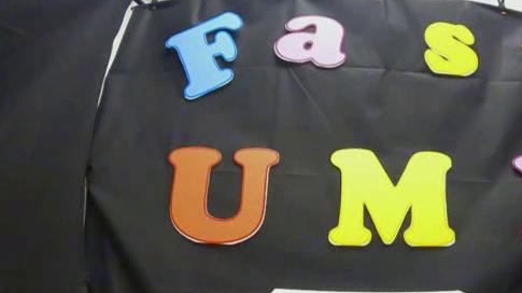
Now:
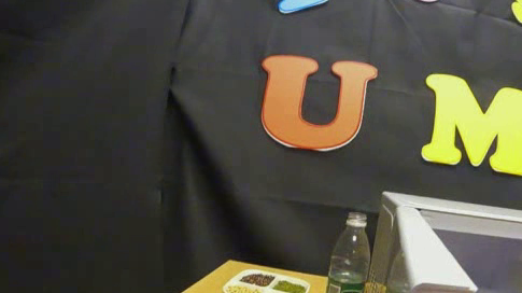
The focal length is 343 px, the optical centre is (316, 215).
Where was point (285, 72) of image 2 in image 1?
[190, 166]
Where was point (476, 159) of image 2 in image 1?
[388, 237]
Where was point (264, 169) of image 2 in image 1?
[176, 265]
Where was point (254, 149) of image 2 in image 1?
[166, 245]
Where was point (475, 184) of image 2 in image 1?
[387, 264]
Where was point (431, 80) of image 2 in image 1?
[336, 157]
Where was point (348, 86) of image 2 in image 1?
[250, 175]
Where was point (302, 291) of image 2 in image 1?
out of view
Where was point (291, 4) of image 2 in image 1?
[195, 89]
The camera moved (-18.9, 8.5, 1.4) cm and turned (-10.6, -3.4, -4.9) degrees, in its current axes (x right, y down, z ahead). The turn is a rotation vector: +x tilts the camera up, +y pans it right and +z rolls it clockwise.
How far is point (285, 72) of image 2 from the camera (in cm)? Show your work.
Same point in image 1: (190, 166)
Lens distortion: too large to triangulate
Estimated depth ≈ 84.6 cm
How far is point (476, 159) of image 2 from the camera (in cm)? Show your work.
Same point in image 1: (388, 237)
Lens distortion: too large to triangulate
Estimated depth ≈ 85.9 cm
